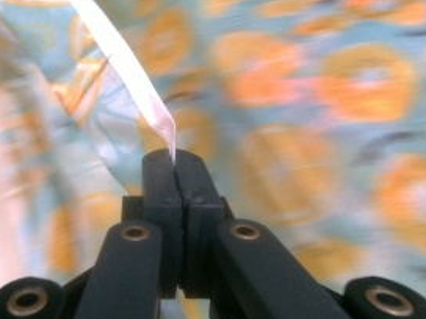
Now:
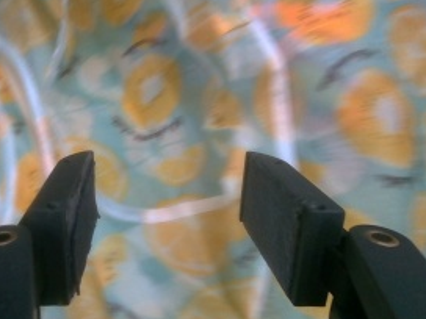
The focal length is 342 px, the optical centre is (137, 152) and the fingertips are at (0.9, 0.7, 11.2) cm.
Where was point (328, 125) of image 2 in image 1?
[361, 205]
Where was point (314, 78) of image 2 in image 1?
[347, 155]
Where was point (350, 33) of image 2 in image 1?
[390, 113]
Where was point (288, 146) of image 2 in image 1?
[320, 221]
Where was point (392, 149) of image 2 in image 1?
out of view
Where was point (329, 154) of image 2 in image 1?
[365, 236]
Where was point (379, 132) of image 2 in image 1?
[419, 218]
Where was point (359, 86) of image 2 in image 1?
[396, 169]
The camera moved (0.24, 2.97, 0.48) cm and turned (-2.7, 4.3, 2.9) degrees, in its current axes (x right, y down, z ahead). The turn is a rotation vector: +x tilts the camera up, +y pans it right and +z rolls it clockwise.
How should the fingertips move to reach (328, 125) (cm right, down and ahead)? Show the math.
Same point in image 1: (361, 205)
Lens distortion: small
Corrected for the turn = (361, 205) rotated by (2.7, -4.3, -2.9) degrees = (327, 176)
Disparity in y = 176 − 125 = 51 px
Pixels from centre = 176 − 152 = 24 px
Depth = (focal length × move down − pixels from centre × move ahead) / disparity = (342 × 2.97 − 24 × 0.48) / 51 = (1015.74 − 11.52) / 51 = 1004.22 / 51 = 19.7 cm
Right of the camera = (x − centre x) × depth / focal length = (328 − 137) × 19.7 / 342 = 11.0 cm
Down from the camera = (y − centre y) × depth / focal length = (125 − 152) × 19.7 / 342 = -1.6 cm
Offset = (right, down, depth) − fingertips = (11.0, -1.6, 19.7) − (0.9, 0.7, 11.2) = (10.1, -2.3, 8.5) cm
Between the fingers? no
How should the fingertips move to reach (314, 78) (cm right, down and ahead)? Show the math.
Same point in image 1: (347, 155)
Lens distortion: small
Corrected for the turn = (347, 155) rotated by (2.7, -4.3, -2.9) degrees = (313, 130)
Disparity in y = 130 − 78 = 52 px
Pixels from centre = 130 − 152 = -22 px
Depth = (focal length × move down − pixels from centre × move ahead) / disparity = (342 × 2.97 − (-22) × 0.48) / 52 = (1015.74 − (-10.56)) / 52 = 1026.3 / 52 = 19.7 cm
Right of the camera = (x − centre x) × depth / focal length = (314 − 137) × 19.7 / 342 = 10.2 cm
Down from the camera = (y − centre y) × depth / focal length = (78 − 152) × 19.7 / 342 = -4.3 cm
Offset = (right, down, depth) − fingertips = (10.2, -4.3, 19.7) − (0.9, 0.7, 11.2) = (9.3, -5.0, 8.5) cm
Between the fingers? no
